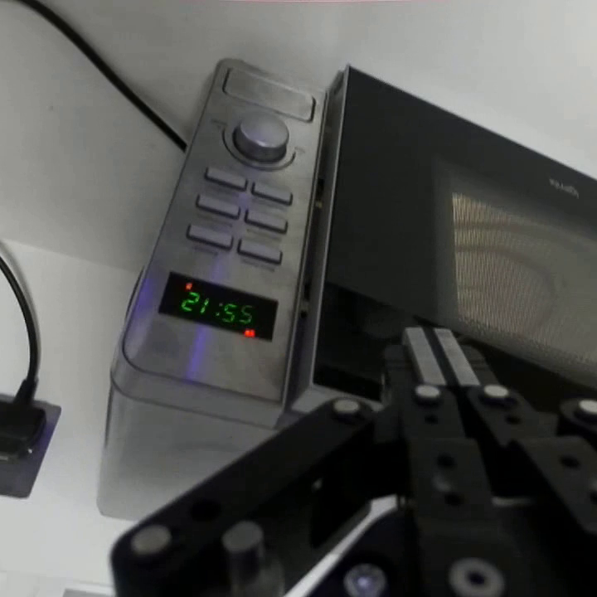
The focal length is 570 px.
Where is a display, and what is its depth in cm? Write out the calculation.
Location: (197, 301)
Edges: (164, 291), (274, 322)
Apparent size = √((274 - 164)² + (322 - 291)²) = 114 px
Physical size ≈ 5.4 cm
Distance = focal length · physical size / apparent size = 570 · 5.4 / 114 = 27.0 cm
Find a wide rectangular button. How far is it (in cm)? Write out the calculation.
Location: (197, 233)
Edges: (187, 230), (231, 242)
Apparent size = √((231 - 187)² + (242 - 230)²) = 46 px
Physical size ≈ 2.3 cm
Distance = focal length · physical size / apparent size = 570 · 2.3 / 46 = 28.5 cm
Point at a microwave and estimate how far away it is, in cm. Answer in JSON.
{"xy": [463, 237], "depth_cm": 33.4}
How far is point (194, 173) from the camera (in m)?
0.312
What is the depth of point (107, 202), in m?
0.530
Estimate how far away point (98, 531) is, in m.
0.484
